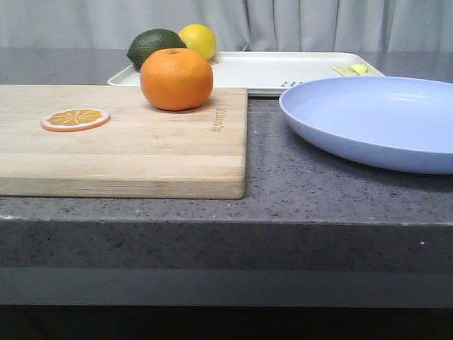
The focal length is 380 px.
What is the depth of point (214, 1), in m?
0.835
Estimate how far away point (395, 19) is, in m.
0.801
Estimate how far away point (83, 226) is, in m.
0.245
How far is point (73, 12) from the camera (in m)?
0.802
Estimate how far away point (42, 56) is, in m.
0.837
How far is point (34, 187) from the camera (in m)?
0.261
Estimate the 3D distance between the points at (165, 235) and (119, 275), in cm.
6.7
